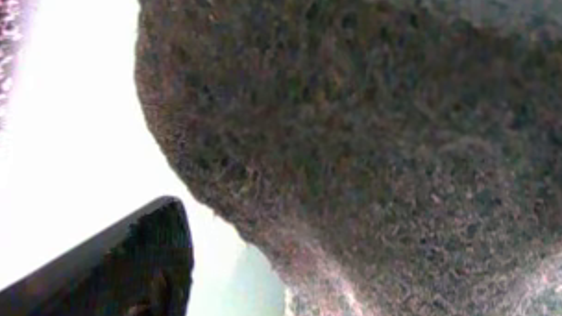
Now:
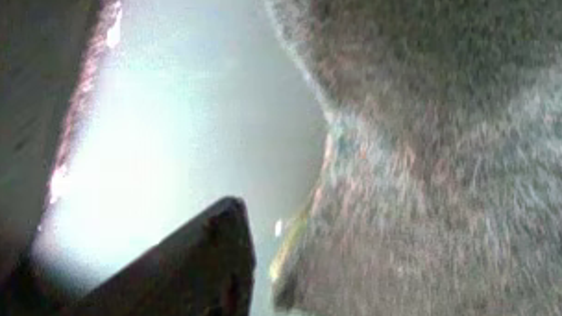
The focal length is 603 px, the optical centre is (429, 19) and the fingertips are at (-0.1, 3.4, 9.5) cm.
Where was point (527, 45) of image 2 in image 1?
[522, 247]
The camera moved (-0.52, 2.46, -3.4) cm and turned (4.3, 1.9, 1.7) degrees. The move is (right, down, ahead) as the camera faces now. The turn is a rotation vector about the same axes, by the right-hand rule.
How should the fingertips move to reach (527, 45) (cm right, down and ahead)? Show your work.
In image 1: (522, 247)
Lens distortion: small
Without the rotation = (522, 247) rotated by (-4.3, -1.9, -1.7) degrees = (512, 296)
Parallax in y = 296 - 45 = 251 px
Pixels from centre = 296 - 19 = 277 px
Depth = (focal length * move down - pixels from centre * move ahead) / parallax = (603 * 2.46 - 277 * (-3.4)) / 251 = (1483.38 - (-941.8)) / 251 = 2425.18 / 251 = 9.7 cm
Right of the camera = (x - centre x) * depth / focal length = (527 - 429) * 9.7 / 603 = 1.6 cm
Down from the camera = (y - centre y) * depth / focal length = (45 - 19) * 9.7 / 603 = 0.4 cm
Offset = (right, down, depth) - fingertips = (1.6, 0.4, 9.7) - (-0.1, 3.4, 9.5) = (1.7, -3.0, 0.2) cm
If I closed now, would that point be between the fingertips? no
